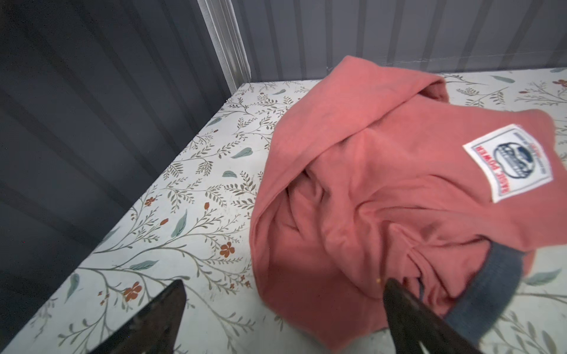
In this image, the white label sits on the gripper's right.
In tool coordinates, the vertical delta from the gripper's pointing axis to the big bright red garment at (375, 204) is 0.9 centimetres up.
The white label lies ahead of the gripper tips, along the gripper axis, by 5.4 centimetres.
